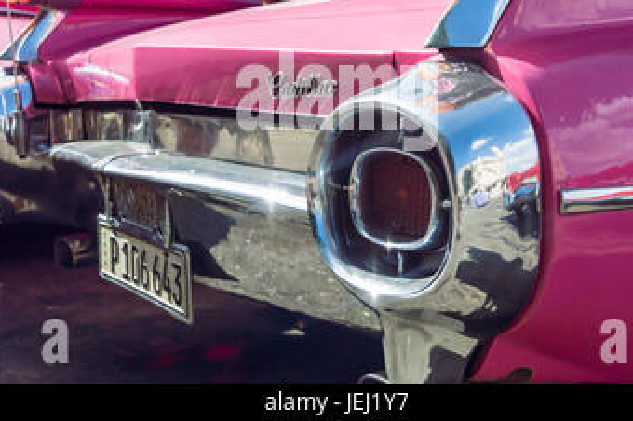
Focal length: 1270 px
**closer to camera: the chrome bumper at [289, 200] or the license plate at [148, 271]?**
the chrome bumper

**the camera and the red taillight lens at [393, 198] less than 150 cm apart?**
no

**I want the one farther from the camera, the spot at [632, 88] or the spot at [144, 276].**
the spot at [144, 276]

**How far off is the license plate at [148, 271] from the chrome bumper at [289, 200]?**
roughly 53 cm

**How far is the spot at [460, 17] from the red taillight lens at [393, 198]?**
roughly 32 cm

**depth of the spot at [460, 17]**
roughly 211 cm

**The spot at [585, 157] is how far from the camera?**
roughly 196 cm

